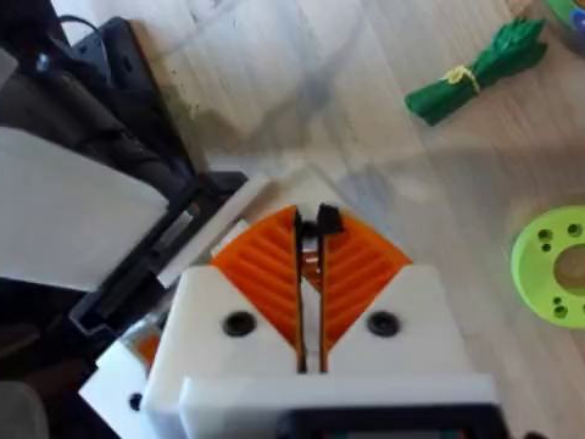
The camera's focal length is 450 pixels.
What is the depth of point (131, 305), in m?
0.233
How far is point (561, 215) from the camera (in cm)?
32.6
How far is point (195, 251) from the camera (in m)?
0.205
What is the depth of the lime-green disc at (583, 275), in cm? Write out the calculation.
True size ≈ 8.9 cm
Edges: (583, 206), (583, 327)
Size in pixels = 327 - 206 = 121 px
Depth = focal length × true size / size in pixels = 450 × 8.9 / 121 = 33.1 cm
